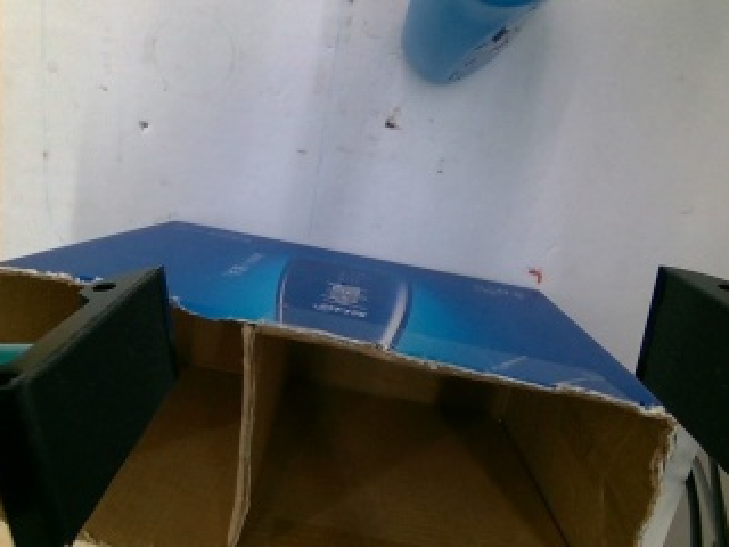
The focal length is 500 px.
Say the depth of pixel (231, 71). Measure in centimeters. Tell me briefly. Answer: The range from the camera to pixel (231, 71) is 30.3 cm.
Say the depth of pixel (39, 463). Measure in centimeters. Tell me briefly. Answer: The range from the camera to pixel (39, 463) is 6.0 cm.
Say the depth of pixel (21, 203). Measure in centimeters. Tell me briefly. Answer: The range from the camera to pixel (21, 203) is 32.4 cm.
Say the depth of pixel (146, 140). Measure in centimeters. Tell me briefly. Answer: The range from the camera to pixel (146, 140) is 31.3 cm.
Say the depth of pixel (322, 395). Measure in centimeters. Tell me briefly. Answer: The range from the camera to pixel (322, 395) is 32.8 cm.
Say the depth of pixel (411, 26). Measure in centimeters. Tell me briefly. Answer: The range from the camera to pixel (411, 26) is 25.4 cm.
